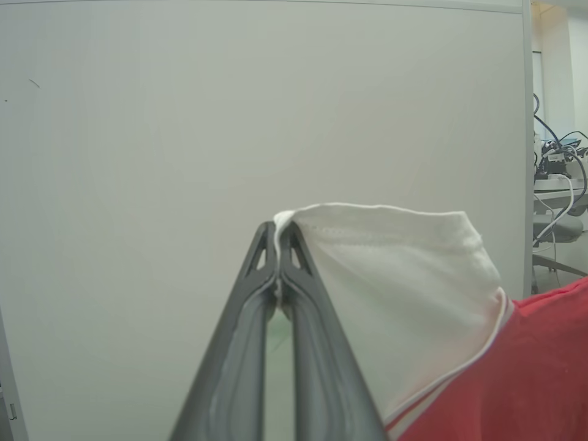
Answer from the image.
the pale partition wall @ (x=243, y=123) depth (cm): 54.3
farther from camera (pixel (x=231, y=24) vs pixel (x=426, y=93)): pixel (x=426, y=93)
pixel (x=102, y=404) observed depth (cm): 57.4
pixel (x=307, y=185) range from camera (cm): 59.1
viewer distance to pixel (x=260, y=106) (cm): 54.5
